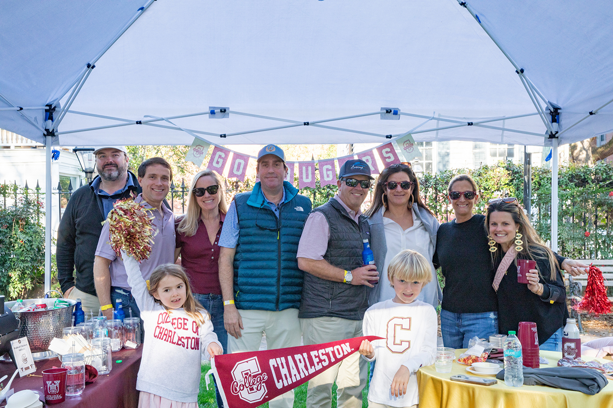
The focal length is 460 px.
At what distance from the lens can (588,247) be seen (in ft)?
26.7

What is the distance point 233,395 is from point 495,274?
2.07 metres

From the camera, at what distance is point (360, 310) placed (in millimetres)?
3578

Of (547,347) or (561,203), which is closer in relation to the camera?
(547,347)

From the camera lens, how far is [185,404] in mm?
2746

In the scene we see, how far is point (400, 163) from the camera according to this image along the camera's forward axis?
385 cm

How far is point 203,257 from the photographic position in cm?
377

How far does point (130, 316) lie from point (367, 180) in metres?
2.02

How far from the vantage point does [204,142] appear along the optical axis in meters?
4.81

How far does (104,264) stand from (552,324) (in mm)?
3296

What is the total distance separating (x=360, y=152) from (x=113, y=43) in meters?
2.52

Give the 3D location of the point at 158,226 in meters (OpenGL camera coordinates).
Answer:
(-1.18, -0.18, -3.68)

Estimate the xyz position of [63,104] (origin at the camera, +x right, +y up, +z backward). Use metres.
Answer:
(-2.38, 0.98, -4.54)

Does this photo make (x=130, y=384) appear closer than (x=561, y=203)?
Yes

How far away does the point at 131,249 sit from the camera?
3.01 meters

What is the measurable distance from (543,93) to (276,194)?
9.03 ft

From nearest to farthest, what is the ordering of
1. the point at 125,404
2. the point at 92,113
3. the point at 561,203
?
the point at 125,404 < the point at 92,113 < the point at 561,203

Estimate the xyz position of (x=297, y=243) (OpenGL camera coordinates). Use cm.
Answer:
(-7, -31, -366)

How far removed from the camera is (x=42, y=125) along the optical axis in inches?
178

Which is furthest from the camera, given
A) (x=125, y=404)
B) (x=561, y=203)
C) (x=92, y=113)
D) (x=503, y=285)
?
(x=561, y=203)

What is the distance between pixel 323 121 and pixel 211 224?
1630 millimetres

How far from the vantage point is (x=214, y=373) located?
104 inches

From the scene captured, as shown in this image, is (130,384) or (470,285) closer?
(130,384)
